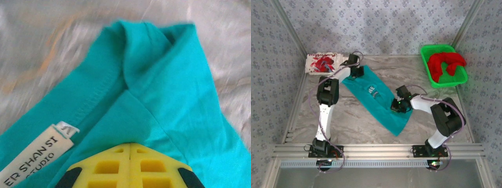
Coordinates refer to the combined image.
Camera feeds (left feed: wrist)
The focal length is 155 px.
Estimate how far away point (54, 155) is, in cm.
8.2
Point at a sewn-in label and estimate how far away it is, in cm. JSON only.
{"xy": [37, 156], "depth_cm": 7.9}
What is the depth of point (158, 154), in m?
0.075
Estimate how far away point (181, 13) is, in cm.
11.8
